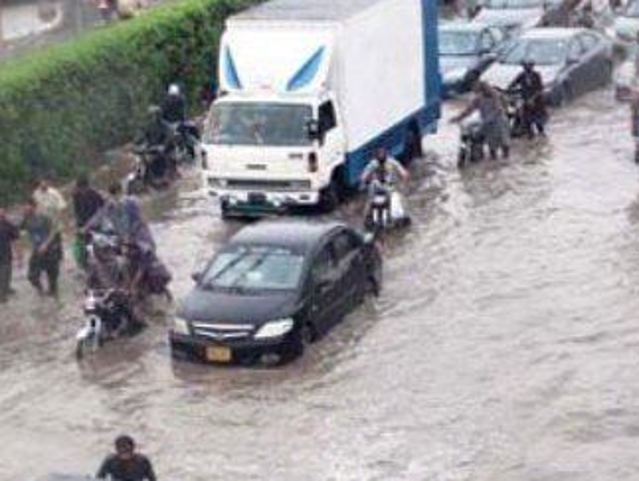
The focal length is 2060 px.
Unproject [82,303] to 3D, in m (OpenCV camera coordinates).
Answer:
(-2.94, 0.79, 25.65)

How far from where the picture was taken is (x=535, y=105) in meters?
33.8

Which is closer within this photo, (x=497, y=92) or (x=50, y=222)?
(x=50, y=222)

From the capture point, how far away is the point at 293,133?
2840 centimetres

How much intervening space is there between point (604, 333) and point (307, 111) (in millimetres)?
6905

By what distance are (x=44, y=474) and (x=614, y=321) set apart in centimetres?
734

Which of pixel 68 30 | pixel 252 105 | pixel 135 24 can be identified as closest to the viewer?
pixel 252 105

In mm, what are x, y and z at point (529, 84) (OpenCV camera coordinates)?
(3442, -2563, 33806)

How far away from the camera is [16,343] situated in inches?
954

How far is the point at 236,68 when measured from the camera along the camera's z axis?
95.5ft

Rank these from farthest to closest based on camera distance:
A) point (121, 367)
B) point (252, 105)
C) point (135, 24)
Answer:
point (135, 24) → point (252, 105) → point (121, 367)

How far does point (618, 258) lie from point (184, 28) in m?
12.9

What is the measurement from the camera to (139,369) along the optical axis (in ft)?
74.7

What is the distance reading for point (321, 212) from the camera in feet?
94.6

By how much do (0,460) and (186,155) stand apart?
47.2 ft

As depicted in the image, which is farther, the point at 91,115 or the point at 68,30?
the point at 68,30

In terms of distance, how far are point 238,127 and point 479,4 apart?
16716 mm

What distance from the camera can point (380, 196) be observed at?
2774 cm

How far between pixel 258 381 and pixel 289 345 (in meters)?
0.60

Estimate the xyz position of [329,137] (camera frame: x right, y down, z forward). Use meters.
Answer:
(0.14, -1.43, 28.68)

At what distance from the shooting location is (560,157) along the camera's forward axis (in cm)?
3254

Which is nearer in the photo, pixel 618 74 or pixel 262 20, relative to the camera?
pixel 262 20

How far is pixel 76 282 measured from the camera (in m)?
26.8
